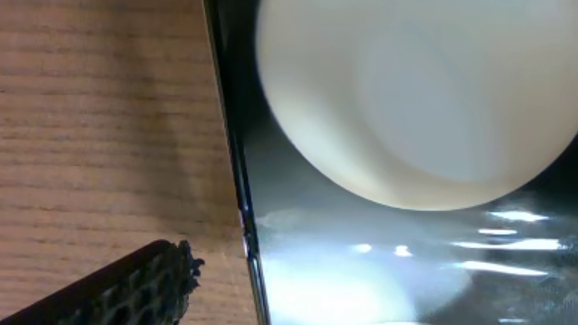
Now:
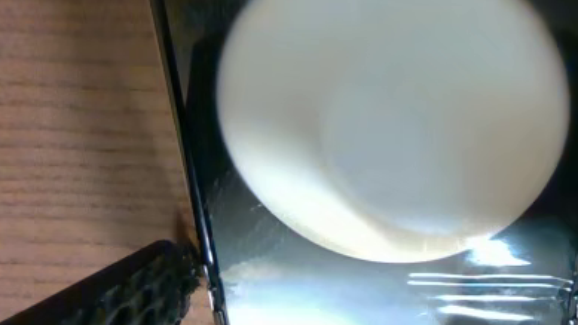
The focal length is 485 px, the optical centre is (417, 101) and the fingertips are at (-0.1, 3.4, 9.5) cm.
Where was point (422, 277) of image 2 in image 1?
[450, 227]
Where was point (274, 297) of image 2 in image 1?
[307, 246]
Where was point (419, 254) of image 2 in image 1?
[449, 202]
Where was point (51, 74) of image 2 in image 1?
[97, 22]
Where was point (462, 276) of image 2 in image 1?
[491, 228]
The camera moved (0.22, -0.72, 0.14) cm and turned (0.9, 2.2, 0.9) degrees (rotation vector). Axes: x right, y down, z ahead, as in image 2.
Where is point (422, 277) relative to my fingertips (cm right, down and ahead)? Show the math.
Same point in image 1: (450, 227)
Lens distortion: small
Corrected for the turn = (450, 227) rotated by (-0.9, -2.2, -0.9) degrees = (433, 235)
Shift in y = 235 - 277 = -42 px
Pixels from centre = 235 - 101 = 134 px
Depth = (focal length * move down - pixels from centre * move ahead) / shift = (485 * (-0.72) - 134 * 0.14) / (-42) = (-349.2 - 18.76) / (-42) = -367.96 / (-42) = 8.8 cm
Right of the camera = (x - centre x) * depth / focal length = (422 - 417) * 8.8 / 485 = 0.1 cm
Down from the camera = (y - centre y) * depth / focal length = (277 - 101) * 8.8 / 485 = 3.2 cm
From the fingertips = (right, down, depth) - fingertips = (0.1, 3.2, 8.8) - (-0.1, 3.4, 9.5) = (0.2, -0.2, -0.7) cm
Between the fingers? yes
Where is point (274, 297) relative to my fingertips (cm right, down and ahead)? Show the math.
Same point in image 1: (307, 246)
Lens distortion: small
Corrected for the turn = (307, 246) rotated by (-0.9, -2.2, -0.9) degrees = (289, 258)
Shift in y = 258 - 297 = -39 px
Pixels from centre = 258 - 101 = 157 px
Depth = (focal length * move down - pixels from centre * move ahead) / shift = (485 * (-0.72) - 157 * 0.14) / (-39) = (-349.2 - 21.98) / (-39) = -371.18 / (-39) = 9.5 cm
Right of the camera = (x - centre x) * depth / focal length = (274 - 417) * 9.5 / 485 = -2.8 cm
Down from the camera = (y - centre y) * depth / focal length = (297 - 101) * 9.5 / 485 = 3.8 cm
From the fingertips = (right, down, depth) - fingertips = (-2.8, 3.8, 9.5) - (-0.1, 3.4, 9.5) = (-2.7, 0.4, 0.0) cm
Between the fingers? maybe
